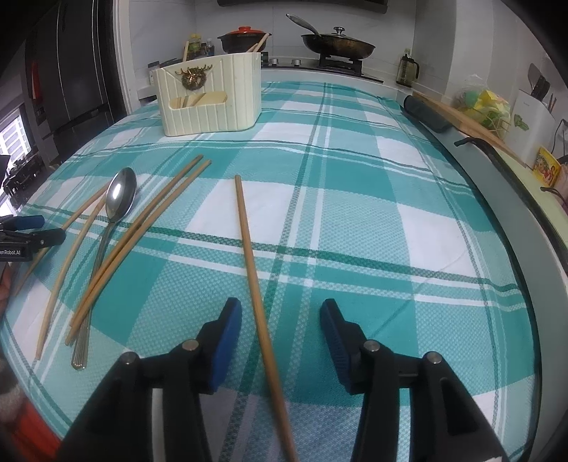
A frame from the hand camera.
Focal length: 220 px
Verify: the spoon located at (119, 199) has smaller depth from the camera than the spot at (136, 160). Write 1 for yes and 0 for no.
1
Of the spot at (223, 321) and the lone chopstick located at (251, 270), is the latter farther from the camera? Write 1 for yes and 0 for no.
1
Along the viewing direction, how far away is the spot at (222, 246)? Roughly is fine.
151 mm.
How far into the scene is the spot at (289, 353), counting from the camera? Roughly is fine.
105 mm.
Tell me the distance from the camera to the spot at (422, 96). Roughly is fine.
355 mm.
